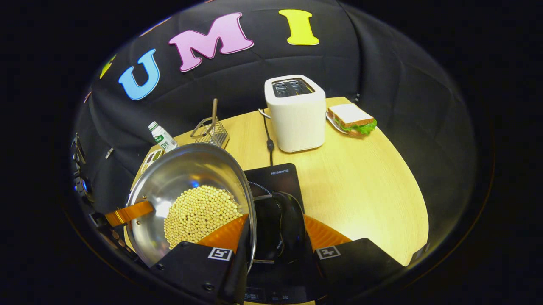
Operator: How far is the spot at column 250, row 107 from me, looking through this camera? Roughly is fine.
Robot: 69 centimeters
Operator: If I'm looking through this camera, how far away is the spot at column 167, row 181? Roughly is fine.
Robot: 20 centimeters
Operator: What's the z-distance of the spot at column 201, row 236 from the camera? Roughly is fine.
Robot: 15 centimeters
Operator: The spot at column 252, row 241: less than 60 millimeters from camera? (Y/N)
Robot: N
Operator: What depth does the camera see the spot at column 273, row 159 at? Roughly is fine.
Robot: 36 centimeters
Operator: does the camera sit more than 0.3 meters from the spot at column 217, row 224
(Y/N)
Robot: N
